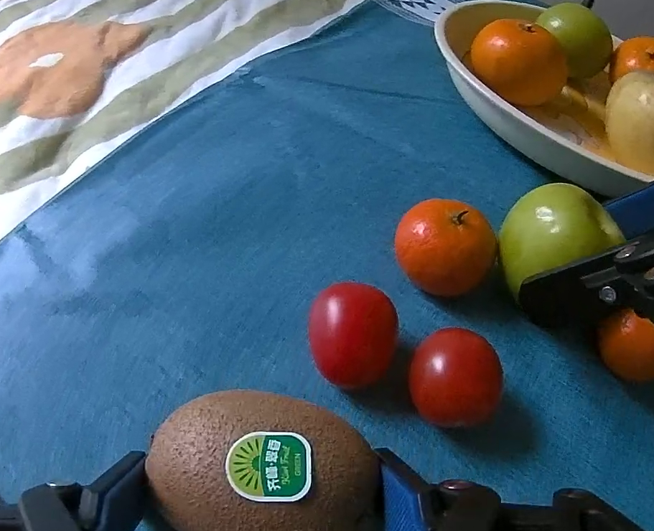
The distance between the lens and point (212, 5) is 0.756 meters.
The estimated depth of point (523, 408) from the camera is 0.179 meters.
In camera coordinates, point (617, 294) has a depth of 0.140 meters.
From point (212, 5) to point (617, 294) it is 0.785 meters.
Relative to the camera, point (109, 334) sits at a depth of 0.182 meters.
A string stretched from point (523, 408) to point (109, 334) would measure 0.153 meters.
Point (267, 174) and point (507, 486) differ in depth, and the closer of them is point (507, 486).
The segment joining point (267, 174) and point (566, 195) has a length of 0.130 meters.
